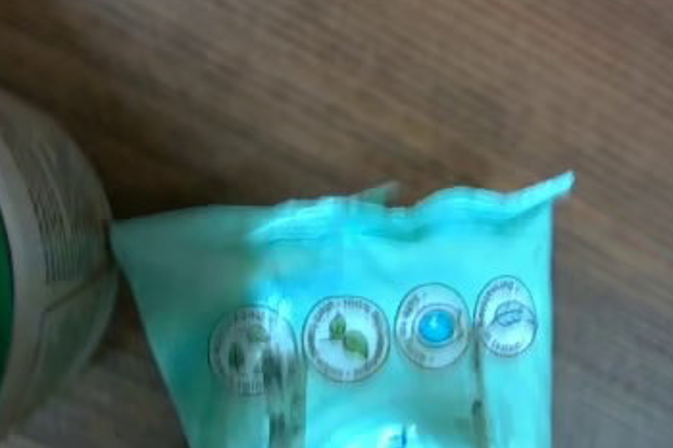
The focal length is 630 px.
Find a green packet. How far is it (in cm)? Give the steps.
Location: (350, 314)
Edges: (179, 411), (548, 403)
Apparent size = √((548 - 179)² + (411 - 403)²) = 369 px
Actual size ≈ 6.8 cm
Distance = focal length × actual size / apparent size = 630 × 6.8 / 369 = 11.6 cm
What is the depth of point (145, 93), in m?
0.126
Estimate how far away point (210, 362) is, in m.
0.107
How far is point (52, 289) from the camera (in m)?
0.085
